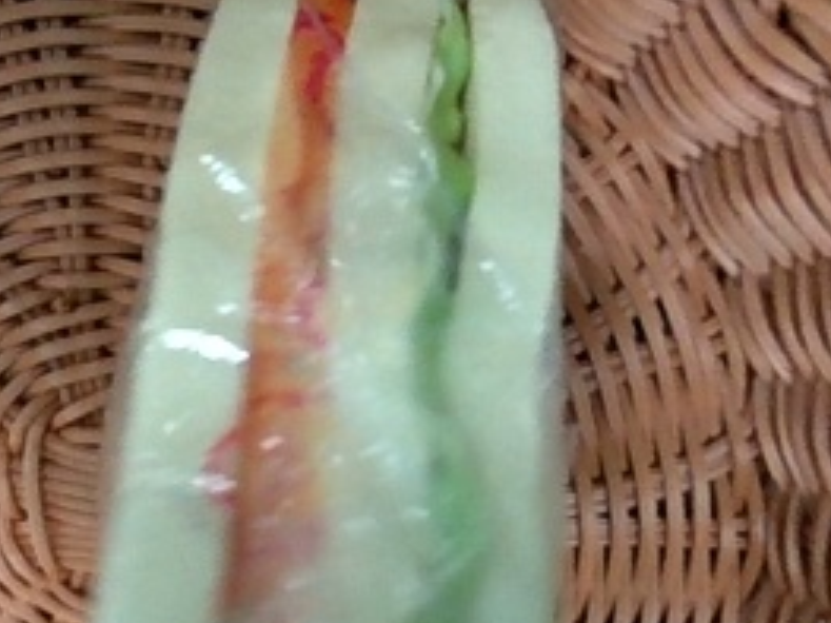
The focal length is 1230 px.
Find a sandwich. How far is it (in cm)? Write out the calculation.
Position in the image: (342, 548)
Edge pixels: (116, 469), (559, 537)
Apparent size = √((559 - 116)² + (537 - 469)²) = 448 px
Real size ≈ 5.0 cm
Depth = focal length · real size / apparent size = 1230 · 5.0 / 448 = 13.7 cm
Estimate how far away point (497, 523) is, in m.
0.13
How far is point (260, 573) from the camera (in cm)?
12.5
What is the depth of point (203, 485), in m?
0.13
